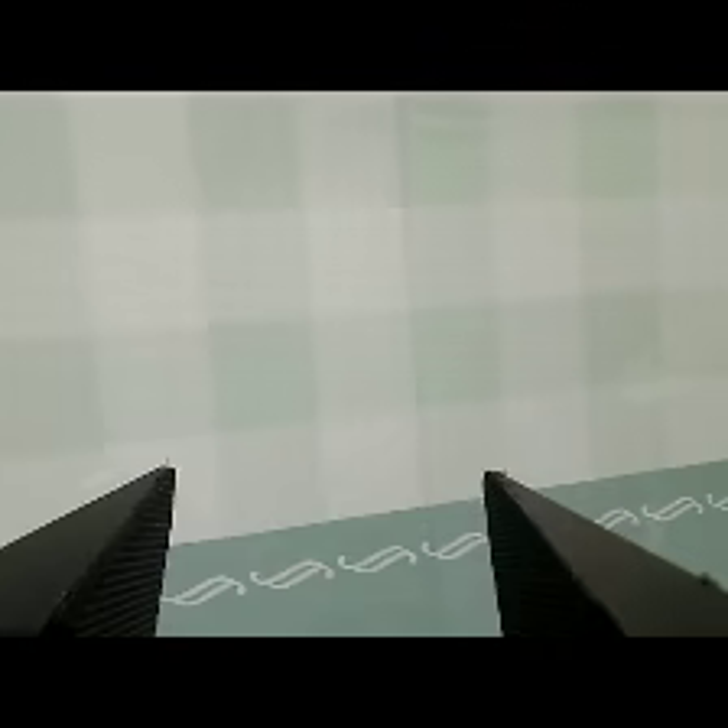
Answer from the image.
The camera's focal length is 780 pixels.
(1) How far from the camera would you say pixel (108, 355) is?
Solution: ~26.6 cm
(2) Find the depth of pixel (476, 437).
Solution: ~31.0 cm
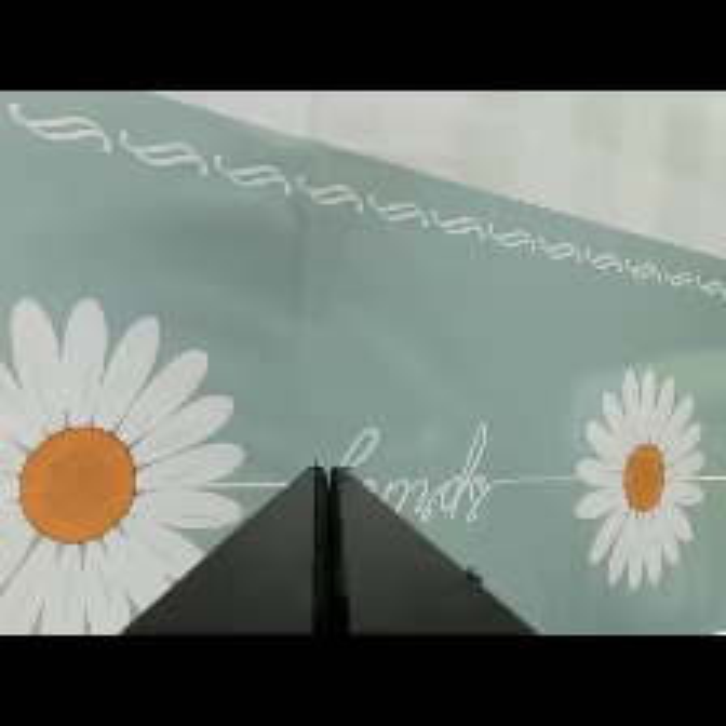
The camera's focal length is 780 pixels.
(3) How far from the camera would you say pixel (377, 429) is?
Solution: ~32.0 cm
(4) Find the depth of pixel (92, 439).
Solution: ~25.2 cm
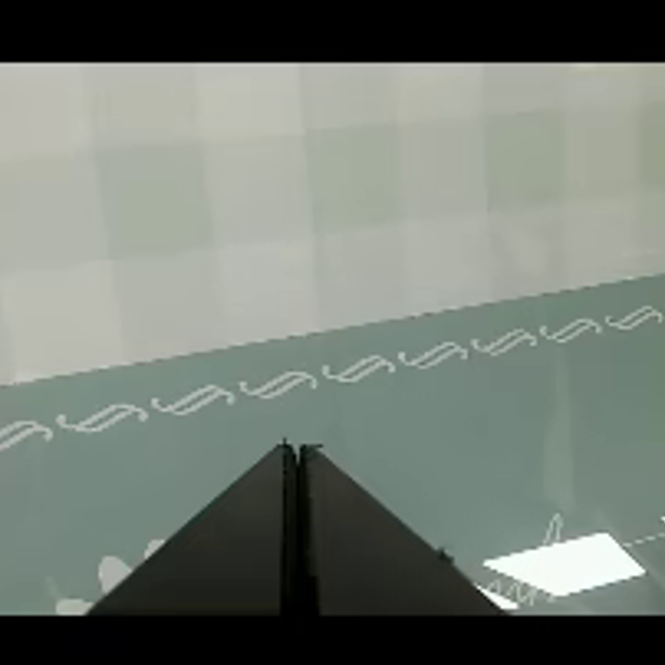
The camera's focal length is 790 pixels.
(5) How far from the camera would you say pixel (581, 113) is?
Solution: ~33.9 cm
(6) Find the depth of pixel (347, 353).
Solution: ~31.9 cm
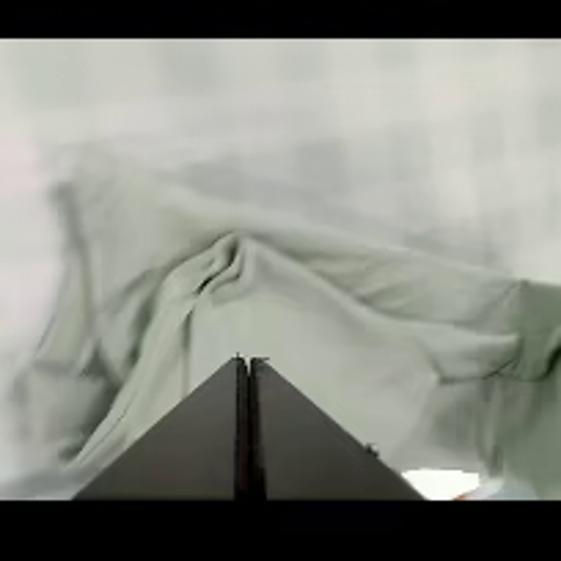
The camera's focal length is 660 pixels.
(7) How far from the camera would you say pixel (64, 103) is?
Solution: ~33.5 cm
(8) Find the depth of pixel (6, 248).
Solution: ~33.2 cm
